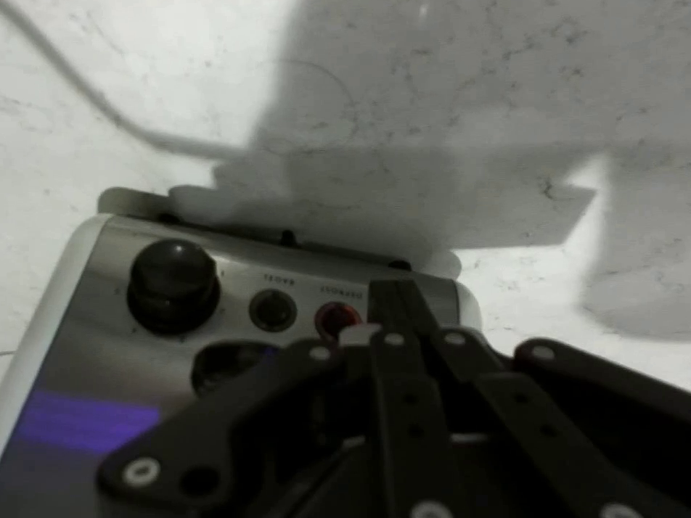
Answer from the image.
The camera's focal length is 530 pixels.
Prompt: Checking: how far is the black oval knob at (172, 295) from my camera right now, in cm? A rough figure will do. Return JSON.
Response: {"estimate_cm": 17}

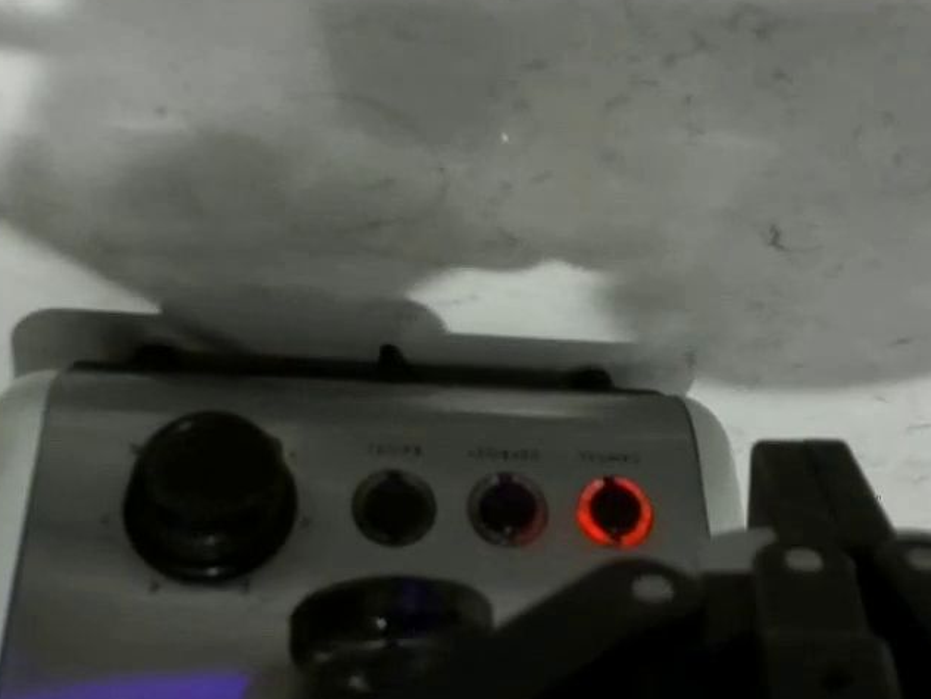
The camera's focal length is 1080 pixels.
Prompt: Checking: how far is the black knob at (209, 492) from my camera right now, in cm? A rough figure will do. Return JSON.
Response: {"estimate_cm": 19}

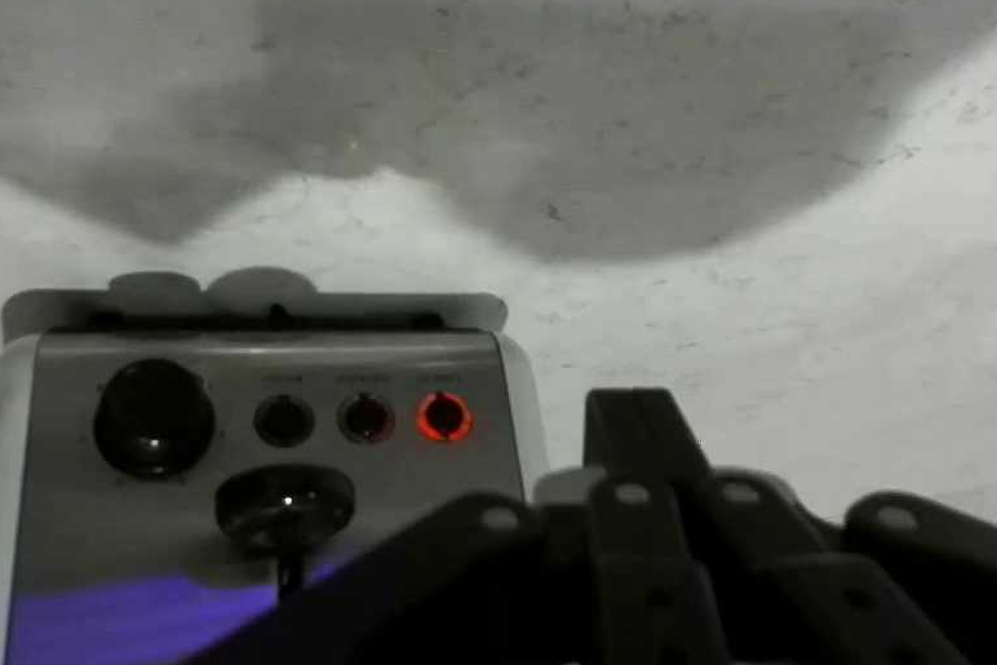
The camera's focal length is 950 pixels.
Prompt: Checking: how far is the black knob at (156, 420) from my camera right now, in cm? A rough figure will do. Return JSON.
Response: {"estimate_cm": 24}

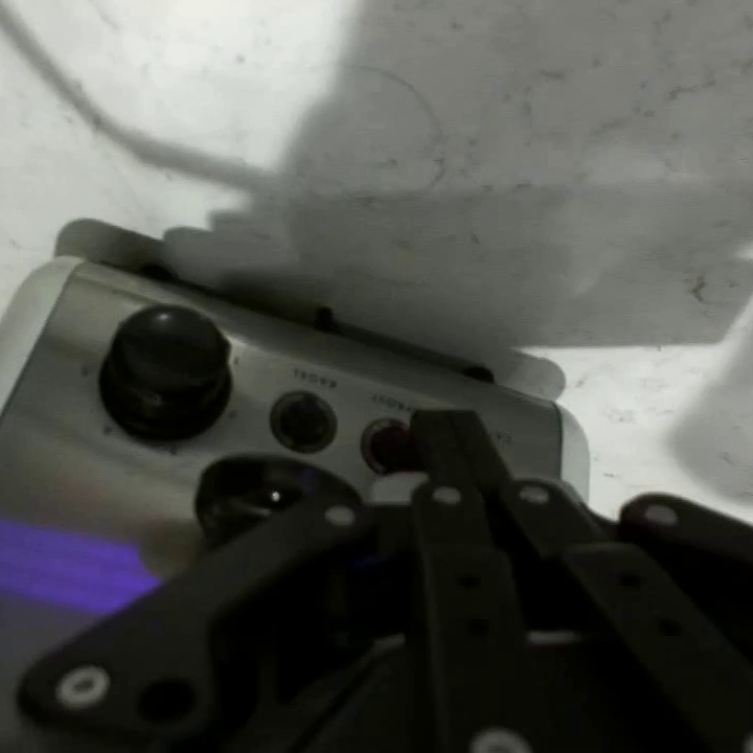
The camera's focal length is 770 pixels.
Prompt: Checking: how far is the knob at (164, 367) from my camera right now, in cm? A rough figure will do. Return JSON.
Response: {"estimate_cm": 17}

